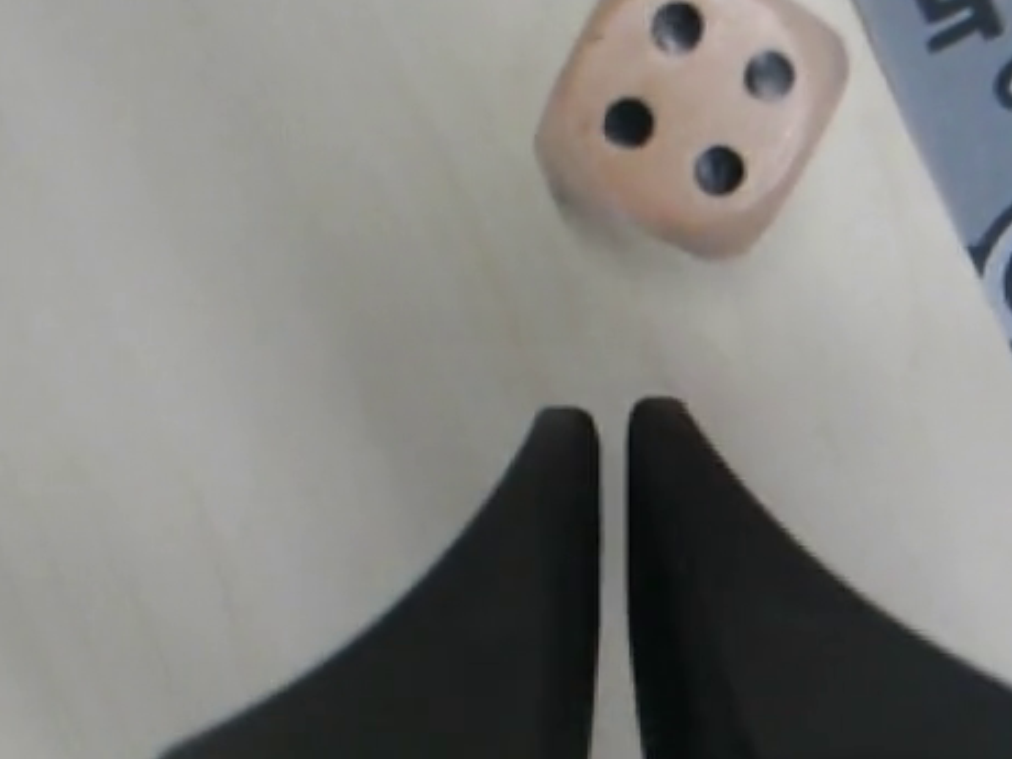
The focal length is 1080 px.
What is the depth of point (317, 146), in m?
0.152
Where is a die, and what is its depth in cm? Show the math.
Position in the image: (698, 86)
Edges: (574, 45), (804, 166)
Size in the image = √((804 - 574)² + (166 - 45)²) = 260 px
Real size ≈ 2.9 cm
Depth = focal length · real size / size in the image = 1080 · 2.9 / 260 = 12.0 cm
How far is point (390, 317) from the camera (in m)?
0.154
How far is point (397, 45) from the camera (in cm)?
14.9
